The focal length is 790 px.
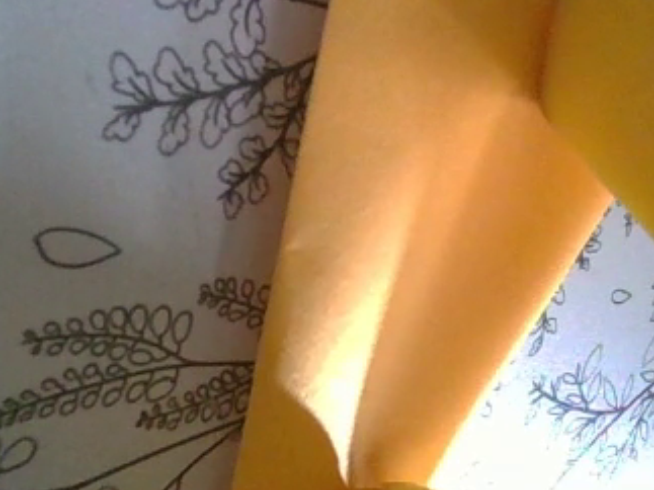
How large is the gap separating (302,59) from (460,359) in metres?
0.043

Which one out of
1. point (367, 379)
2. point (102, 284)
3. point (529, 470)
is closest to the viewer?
point (102, 284)

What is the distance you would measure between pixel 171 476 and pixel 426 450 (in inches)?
1.35

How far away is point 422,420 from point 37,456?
4.6cm

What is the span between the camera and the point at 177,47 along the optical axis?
6.7cm

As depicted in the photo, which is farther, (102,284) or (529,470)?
(529,470)

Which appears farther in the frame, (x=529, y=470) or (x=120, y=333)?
(x=529, y=470)

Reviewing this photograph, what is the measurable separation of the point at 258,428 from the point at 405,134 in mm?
34

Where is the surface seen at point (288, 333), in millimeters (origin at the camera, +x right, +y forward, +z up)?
(-4, 81, -9)

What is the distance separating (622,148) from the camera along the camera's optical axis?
0.229ft

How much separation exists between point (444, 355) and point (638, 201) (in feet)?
0.115

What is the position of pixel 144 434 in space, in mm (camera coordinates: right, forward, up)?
(-17, 75, -18)

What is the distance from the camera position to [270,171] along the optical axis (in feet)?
0.249

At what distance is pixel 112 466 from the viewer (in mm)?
73

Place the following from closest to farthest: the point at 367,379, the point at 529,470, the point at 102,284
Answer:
the point at 102,284 < the point at 367,379 < the point at 529,470

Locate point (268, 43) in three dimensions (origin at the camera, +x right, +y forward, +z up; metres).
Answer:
(-0.005, 0.072, 0.018)

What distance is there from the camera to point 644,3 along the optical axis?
2.62 inches

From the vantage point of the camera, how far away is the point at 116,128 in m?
0.066

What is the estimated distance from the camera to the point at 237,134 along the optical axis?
7.3 cm

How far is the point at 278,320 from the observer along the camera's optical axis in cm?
8.0

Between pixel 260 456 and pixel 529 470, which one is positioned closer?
pixel 260 456

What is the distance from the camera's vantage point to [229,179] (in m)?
0.073

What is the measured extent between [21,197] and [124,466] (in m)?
0.027
